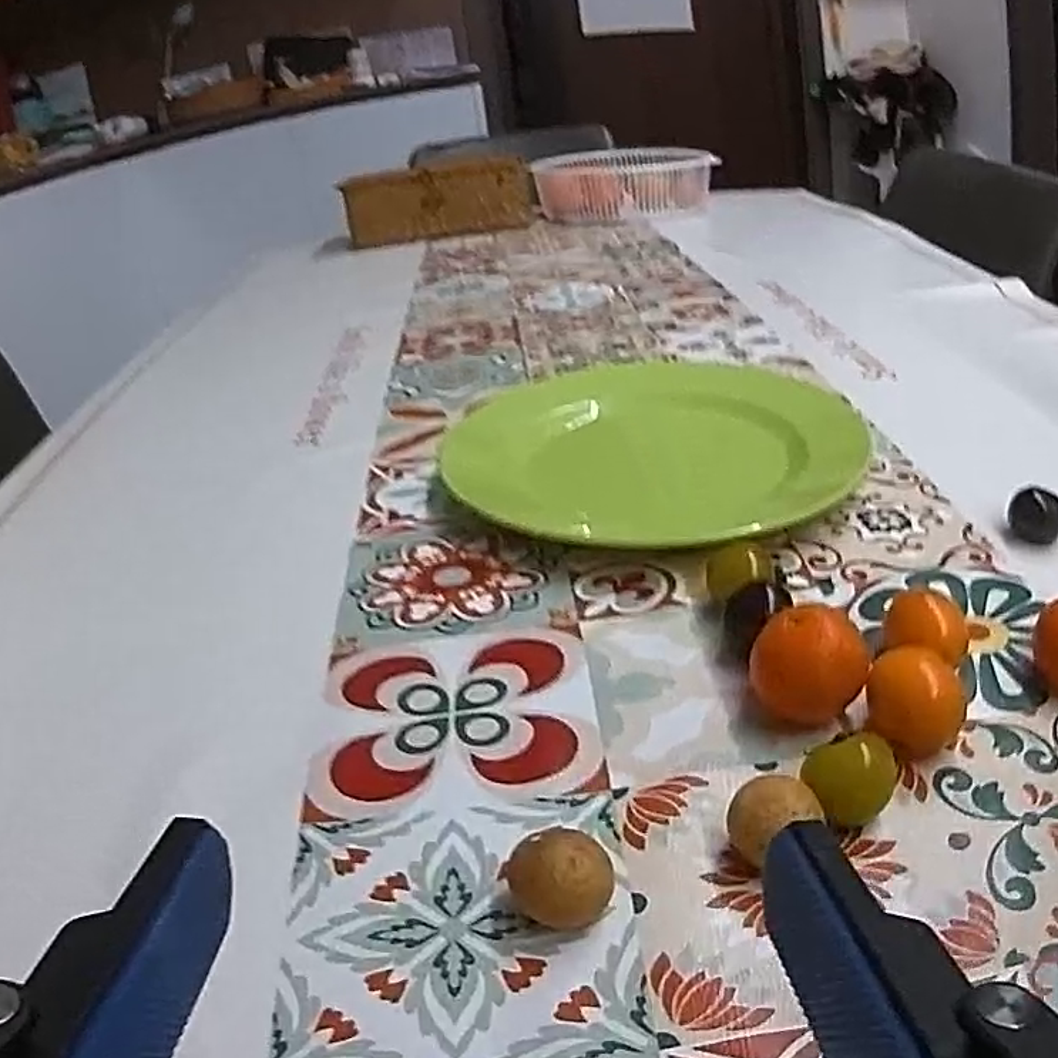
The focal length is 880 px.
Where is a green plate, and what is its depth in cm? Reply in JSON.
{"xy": [660, 453], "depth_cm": 44.6}
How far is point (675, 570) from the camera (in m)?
0.362
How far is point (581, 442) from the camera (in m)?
0.468
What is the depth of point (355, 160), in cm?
190.1
